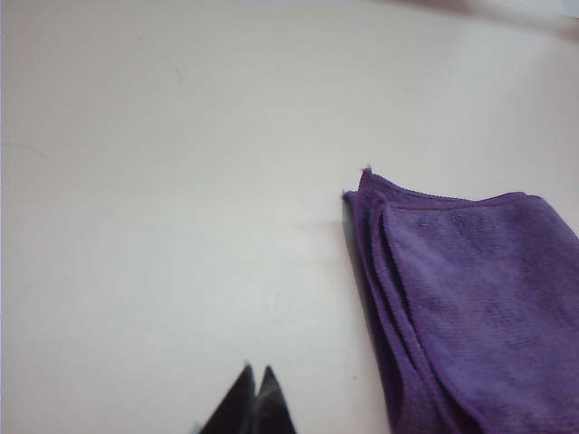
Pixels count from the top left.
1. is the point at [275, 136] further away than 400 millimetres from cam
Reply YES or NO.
NO
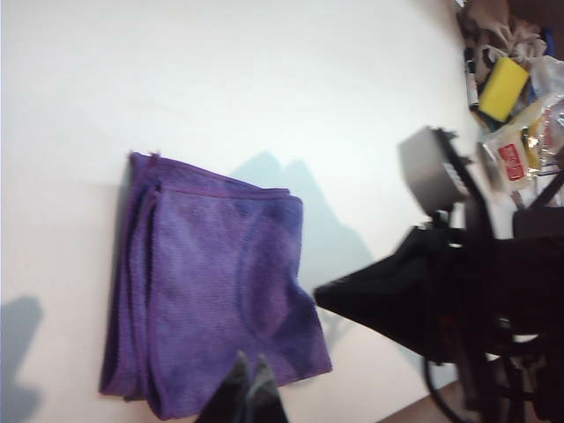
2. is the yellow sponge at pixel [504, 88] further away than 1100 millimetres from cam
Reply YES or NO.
NO
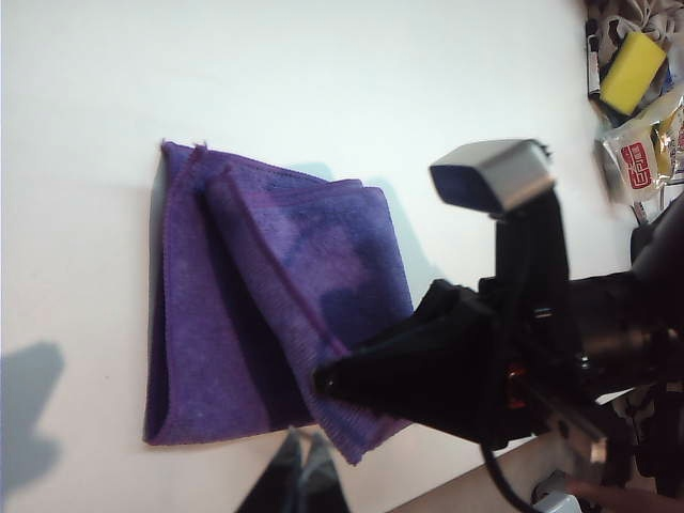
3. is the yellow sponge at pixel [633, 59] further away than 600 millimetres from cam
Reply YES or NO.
YES
